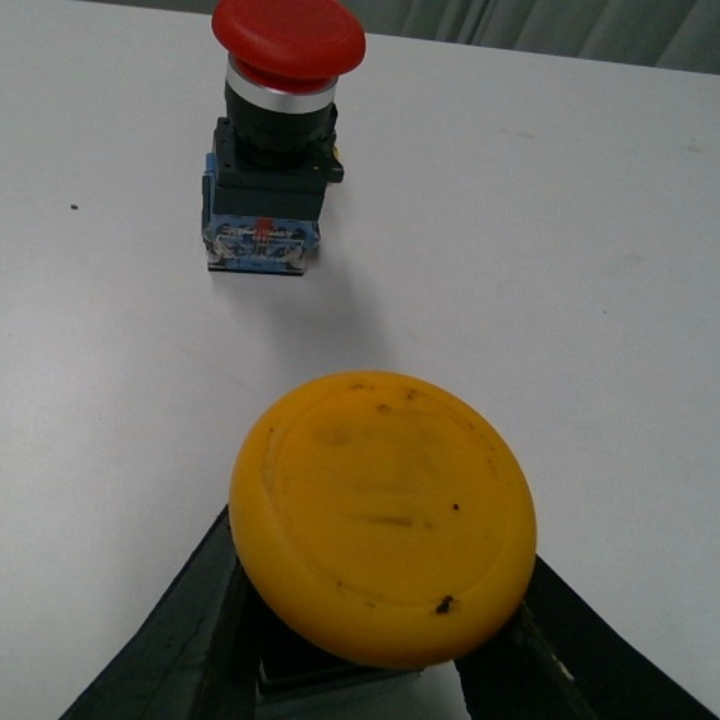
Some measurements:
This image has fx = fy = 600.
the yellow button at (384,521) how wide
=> About 36 mm across.
